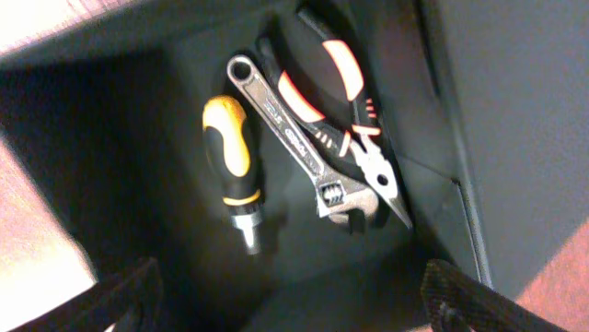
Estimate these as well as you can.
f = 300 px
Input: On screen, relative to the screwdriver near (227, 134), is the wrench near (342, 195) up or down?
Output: down
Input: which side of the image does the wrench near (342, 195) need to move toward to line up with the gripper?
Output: left
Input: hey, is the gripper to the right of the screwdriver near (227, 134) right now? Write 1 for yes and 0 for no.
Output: 1
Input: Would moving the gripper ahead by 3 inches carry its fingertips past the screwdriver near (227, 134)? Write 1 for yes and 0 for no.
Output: 0
